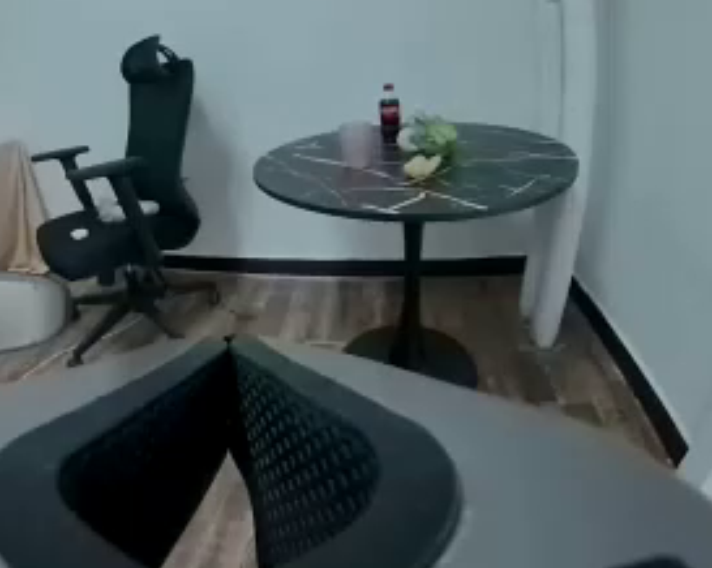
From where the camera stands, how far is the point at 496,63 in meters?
1.35

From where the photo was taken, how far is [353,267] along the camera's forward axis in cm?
180.8

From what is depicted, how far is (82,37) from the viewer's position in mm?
1250

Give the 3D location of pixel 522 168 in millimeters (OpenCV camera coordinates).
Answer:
(361, -223, 828)

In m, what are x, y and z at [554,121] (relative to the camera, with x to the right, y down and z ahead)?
(0.631, -0.448, 1.148)

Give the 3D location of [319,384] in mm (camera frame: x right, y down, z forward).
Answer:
(-7, 22, 91)

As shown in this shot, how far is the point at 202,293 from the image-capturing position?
169.9 cm

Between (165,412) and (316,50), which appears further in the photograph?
(316,50)

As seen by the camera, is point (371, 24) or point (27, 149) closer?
point (371, 24)

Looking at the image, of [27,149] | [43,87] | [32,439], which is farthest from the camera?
[27,149]

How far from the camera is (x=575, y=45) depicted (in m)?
0.91

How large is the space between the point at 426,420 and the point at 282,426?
0.03 metres

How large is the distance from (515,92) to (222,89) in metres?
1.17

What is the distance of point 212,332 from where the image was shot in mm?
1490

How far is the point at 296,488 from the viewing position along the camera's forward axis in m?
0.09

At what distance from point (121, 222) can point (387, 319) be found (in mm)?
1037

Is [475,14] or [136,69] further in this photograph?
[475,14]

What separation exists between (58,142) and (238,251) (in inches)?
44.07

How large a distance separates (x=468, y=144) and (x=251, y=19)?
98.2cm

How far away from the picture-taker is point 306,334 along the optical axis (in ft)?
4.96

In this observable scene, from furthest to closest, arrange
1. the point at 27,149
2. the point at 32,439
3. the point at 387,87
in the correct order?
the point at 27,149 > the point at 387,87 > the point at 32,439

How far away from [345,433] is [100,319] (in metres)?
1.66

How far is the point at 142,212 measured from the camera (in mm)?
1053
